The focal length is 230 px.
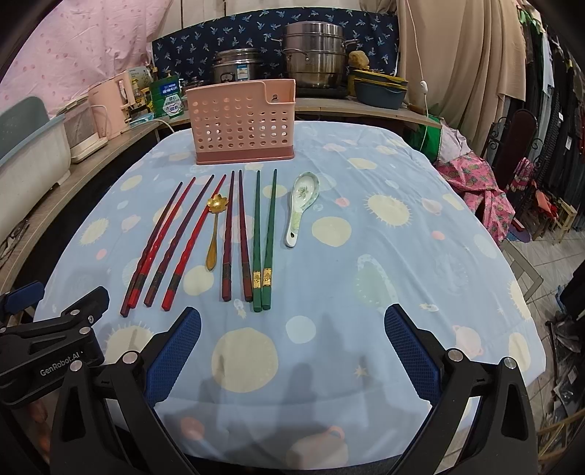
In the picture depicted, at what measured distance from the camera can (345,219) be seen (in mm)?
268

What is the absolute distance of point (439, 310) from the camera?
18.0 cm

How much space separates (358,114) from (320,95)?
9.19 inches

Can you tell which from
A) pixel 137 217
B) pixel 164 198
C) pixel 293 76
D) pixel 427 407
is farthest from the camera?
pixel 293 76

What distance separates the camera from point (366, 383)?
14.0 cm

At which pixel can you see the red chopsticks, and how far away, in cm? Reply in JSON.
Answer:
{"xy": [174, 242], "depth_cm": 23.9}

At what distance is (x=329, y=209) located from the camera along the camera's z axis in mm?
282

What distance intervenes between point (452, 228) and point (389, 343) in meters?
0.204

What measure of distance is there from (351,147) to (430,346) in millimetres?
453

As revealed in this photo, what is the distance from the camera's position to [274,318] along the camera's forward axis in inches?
7.10

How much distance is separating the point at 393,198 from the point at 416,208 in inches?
1.44

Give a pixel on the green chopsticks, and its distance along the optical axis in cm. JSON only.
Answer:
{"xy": [270, 238], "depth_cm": 24.1}

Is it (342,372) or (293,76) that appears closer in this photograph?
(342,372)

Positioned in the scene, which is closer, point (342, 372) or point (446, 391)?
point (446, 391)

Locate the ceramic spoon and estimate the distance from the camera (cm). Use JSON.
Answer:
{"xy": [302, 204], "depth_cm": 28.6}

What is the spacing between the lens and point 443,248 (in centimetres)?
23.5

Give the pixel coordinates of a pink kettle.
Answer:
[110,104]

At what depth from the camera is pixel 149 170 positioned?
1.249ft

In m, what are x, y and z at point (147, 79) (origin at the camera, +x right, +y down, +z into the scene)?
(-0.871, -0.989, 0.857)

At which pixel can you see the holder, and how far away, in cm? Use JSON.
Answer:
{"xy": [243, 122], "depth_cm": 33.1}

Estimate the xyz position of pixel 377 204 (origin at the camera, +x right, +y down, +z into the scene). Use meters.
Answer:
(0.113, -0.056, 0.291)

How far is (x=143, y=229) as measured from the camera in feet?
0.846
